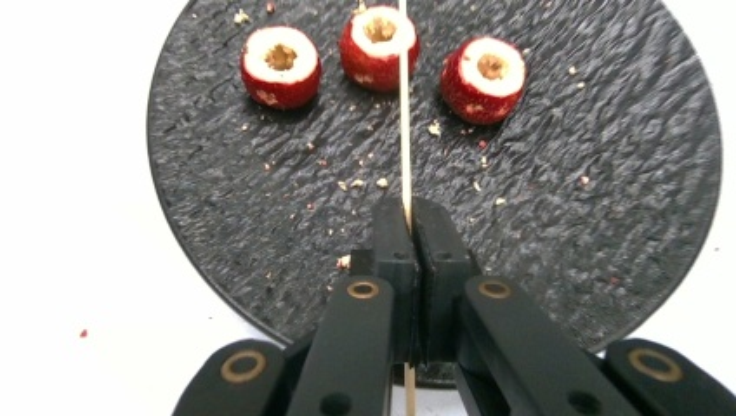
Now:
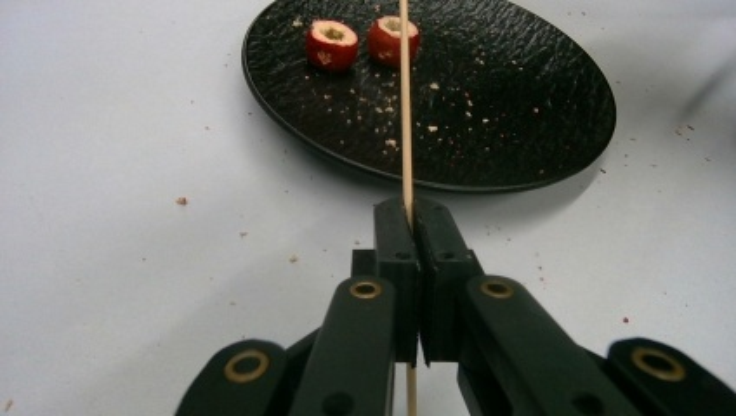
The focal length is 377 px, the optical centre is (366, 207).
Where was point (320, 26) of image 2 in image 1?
[260, 46]
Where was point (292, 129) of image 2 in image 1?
[198, 258]
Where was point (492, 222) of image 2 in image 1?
hidden
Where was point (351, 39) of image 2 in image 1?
[308, 62]
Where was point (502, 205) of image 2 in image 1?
hidden
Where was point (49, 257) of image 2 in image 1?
out of view
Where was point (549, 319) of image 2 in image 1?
on the gripper
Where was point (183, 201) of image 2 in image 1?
[84, 331]
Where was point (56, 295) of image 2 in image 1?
out of view
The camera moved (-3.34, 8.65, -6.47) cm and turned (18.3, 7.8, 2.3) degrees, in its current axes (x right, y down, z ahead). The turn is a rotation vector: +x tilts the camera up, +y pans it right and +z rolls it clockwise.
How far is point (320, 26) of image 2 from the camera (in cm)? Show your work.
In image 1: (260, 46)
Lens distortion: small
With the camera's turn undone = (260, 46) rotated by (-18.3, -7.8, -2.3) degrees = (209, 176)
Shift in y = 176 - 26 = 150 px
Pixels from centre = 176 - 207 = -31 px
Depth = (focal length × move down - pixels from centre × move ahead) / shift = (377 × 8.65 - (-31) × (-6.47)) / 150 = (3261.05 - 200.57) / 150 = 3060.48 / 150 = 20.4 cm
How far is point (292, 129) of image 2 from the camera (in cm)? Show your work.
In image 1: (198, 258)
Lens distortion: small
With the camera's turn undone = (198, 258) rotated by (-18.3, -7.8, -2.3) degrees = (114, 411)
Shift in y = 411 - 129 = 282 px
Pixels from centre = 411 - 207 = 204 px
Depth = (focal length × move down - pixels from centre × move ahead) / shift = (377 × 8.65 - 204 × (-6.47)) / 282 = (3261.05 - (-1319.88)) / 282 = 4580.93 / 282 = 16.2 cm
